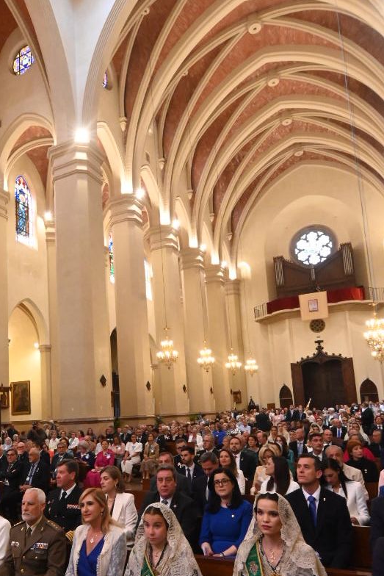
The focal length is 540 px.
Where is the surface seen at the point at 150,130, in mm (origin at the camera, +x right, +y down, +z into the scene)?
(-1471, -5162, 18857)

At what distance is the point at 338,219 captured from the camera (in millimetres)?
26784

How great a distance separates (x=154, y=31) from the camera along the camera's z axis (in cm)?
1597

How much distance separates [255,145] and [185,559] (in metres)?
23.9

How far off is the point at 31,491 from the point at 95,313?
8.94m

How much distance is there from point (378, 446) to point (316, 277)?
18958 mm

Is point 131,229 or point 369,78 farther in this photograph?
point 369,78

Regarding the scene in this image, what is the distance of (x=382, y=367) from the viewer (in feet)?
78.7

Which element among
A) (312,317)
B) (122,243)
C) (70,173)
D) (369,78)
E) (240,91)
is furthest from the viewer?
(312,317)

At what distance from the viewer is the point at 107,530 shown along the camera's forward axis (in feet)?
8.96

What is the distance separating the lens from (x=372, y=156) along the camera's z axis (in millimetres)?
23518

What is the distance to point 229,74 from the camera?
1963 cm

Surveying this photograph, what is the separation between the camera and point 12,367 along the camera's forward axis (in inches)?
726

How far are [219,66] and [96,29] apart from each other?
7.23 metres

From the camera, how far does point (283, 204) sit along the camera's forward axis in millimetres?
27778

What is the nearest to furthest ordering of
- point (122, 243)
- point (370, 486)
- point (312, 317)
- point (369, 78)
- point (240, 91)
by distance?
point (370, 486) → point (122, 243) → point (369, 78) → point (240, 91) → point (312, 317)

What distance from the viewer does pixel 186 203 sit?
21.8 meters

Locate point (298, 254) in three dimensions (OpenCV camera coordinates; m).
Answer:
(4.91, -1.43, 27.10)

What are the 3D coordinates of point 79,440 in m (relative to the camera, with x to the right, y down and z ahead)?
(-1.94, 2.64, 8.98)

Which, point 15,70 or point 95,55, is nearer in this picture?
point 95,55

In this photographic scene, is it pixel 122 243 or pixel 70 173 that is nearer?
pixel 70 173

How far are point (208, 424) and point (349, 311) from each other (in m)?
14.3

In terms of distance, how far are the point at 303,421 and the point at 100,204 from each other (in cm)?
678
